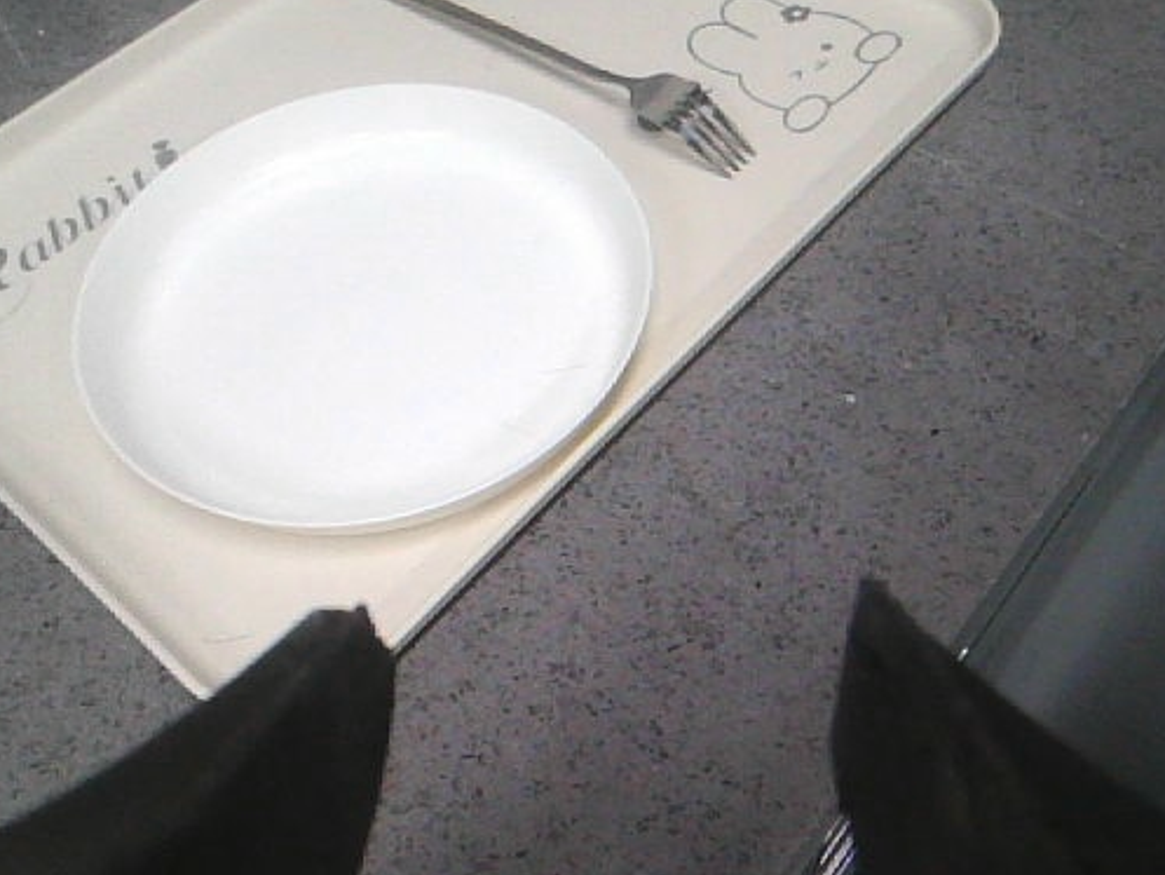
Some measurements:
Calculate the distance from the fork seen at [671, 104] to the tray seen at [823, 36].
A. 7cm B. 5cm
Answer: A
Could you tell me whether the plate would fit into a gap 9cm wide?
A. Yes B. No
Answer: B
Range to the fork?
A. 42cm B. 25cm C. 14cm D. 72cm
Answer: A
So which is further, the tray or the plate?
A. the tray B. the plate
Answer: A
